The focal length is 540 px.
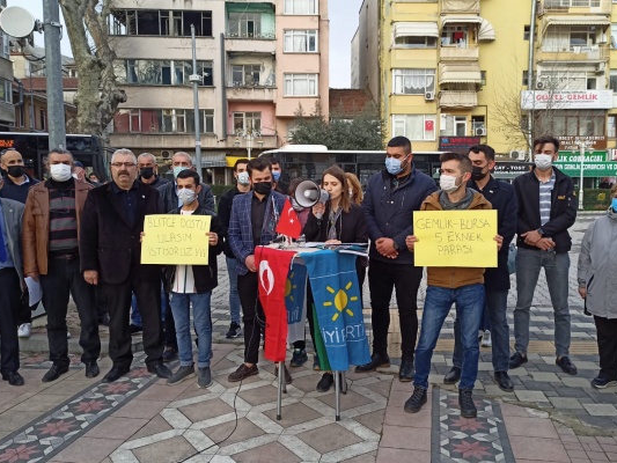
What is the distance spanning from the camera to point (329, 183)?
196 inches

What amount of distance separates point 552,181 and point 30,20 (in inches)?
282

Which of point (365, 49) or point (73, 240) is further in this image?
point (365, 49)

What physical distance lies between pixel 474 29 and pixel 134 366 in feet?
128

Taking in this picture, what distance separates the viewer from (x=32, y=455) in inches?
149

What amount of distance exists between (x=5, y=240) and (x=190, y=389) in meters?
2.28

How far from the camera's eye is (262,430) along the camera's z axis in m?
4.09

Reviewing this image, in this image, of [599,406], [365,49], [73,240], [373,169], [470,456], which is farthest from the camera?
[365,49]

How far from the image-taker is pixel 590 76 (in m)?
38.3

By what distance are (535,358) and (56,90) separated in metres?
6.79

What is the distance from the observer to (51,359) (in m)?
5.46

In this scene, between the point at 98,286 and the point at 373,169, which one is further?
the point at 373,169

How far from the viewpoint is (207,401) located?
4660mm

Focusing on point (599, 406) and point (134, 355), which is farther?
point (134, 355)

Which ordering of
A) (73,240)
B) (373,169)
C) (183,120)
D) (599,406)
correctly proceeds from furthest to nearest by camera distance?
(183,120)
(373,169)
(73,240)
(599,406)

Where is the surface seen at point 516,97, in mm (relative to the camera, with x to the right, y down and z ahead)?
(14863, -9535, 37752)

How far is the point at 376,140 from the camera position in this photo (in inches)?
1396

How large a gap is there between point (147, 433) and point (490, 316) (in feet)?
10.2

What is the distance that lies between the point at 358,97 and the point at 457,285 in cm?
4076

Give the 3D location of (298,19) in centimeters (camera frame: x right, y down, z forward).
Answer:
(-72, -1496, 3798)

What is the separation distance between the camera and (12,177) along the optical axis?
20.1ft

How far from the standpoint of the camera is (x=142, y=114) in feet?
125

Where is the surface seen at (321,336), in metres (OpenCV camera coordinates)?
(0.11, 0.86, 4.42)
